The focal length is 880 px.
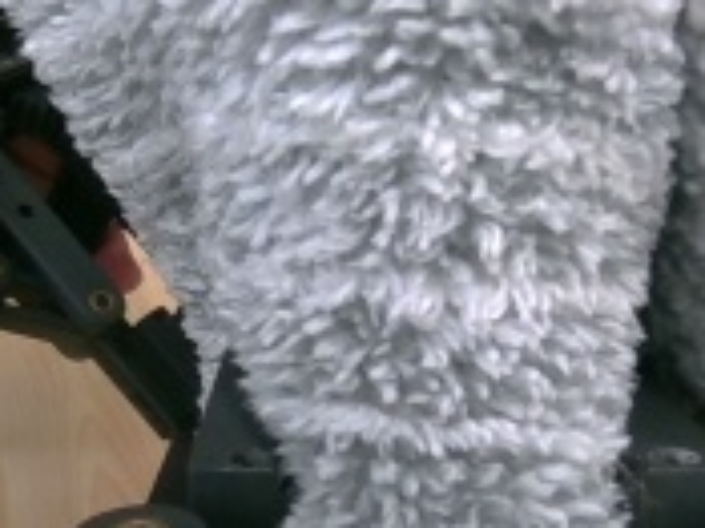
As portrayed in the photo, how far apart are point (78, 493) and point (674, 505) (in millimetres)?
356

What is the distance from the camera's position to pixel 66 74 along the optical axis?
0.079 m

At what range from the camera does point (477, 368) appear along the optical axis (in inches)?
2.74

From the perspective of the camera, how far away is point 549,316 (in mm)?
70

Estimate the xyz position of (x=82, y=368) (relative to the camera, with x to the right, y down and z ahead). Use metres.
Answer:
(-0.130, 0.051, 0.418)

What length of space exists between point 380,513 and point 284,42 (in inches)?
1.50

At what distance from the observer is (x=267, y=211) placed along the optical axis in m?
0.071

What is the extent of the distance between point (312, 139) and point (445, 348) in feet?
0.064

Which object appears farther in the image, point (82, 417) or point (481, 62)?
point (82, 417)

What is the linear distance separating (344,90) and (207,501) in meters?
0.036

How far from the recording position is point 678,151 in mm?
75

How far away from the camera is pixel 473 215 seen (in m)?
0.068

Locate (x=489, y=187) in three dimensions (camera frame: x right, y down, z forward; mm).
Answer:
(11, -6, 68)

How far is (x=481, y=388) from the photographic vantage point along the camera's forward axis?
7.0cm

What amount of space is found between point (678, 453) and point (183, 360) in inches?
4.82

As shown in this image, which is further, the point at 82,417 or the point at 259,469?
the point at 82,417

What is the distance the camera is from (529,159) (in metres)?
0.068

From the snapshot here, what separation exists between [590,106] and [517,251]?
0.041ft

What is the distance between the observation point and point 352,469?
71mm

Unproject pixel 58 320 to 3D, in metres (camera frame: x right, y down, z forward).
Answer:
(-0.059, 0.011, 0.175)

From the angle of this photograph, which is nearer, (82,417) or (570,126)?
(570,126)
